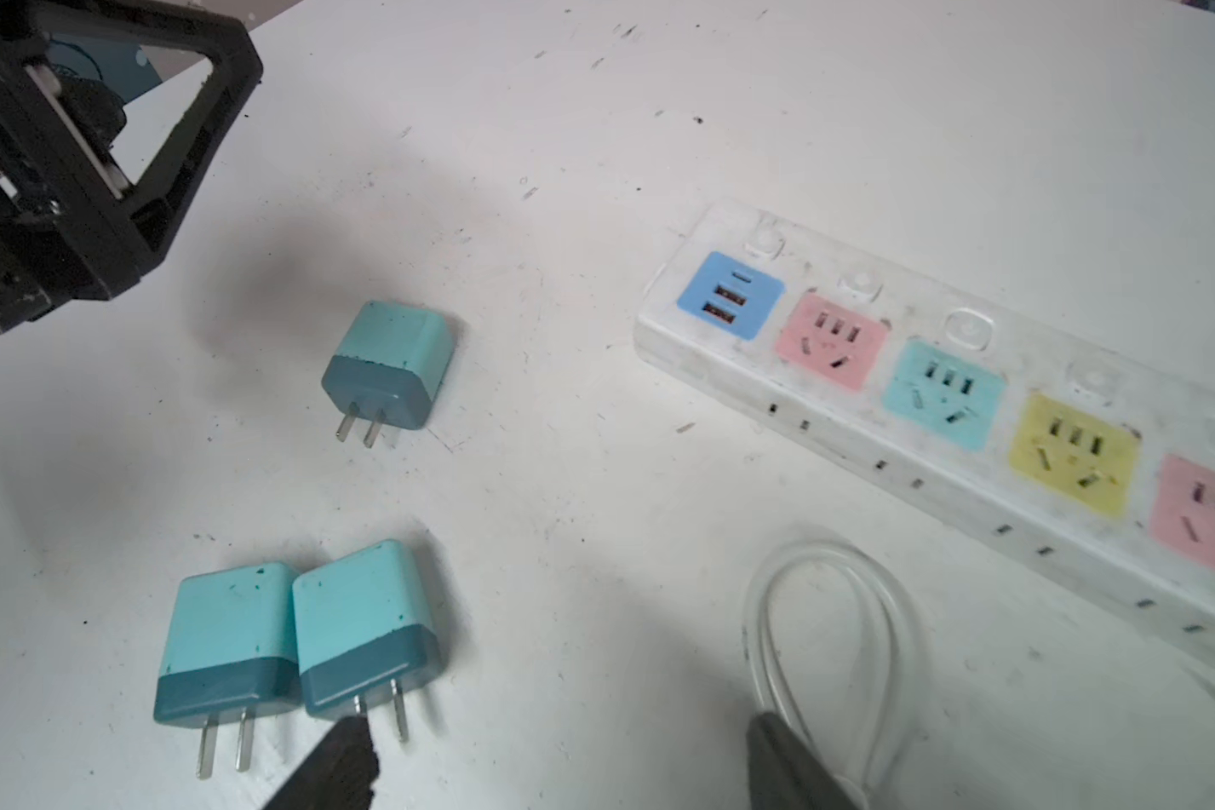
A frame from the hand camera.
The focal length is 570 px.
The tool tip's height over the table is 0.112 m.
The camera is 0.218 m above the table.
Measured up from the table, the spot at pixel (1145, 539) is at 0.031 m.
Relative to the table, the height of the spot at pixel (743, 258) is 0.030 m.
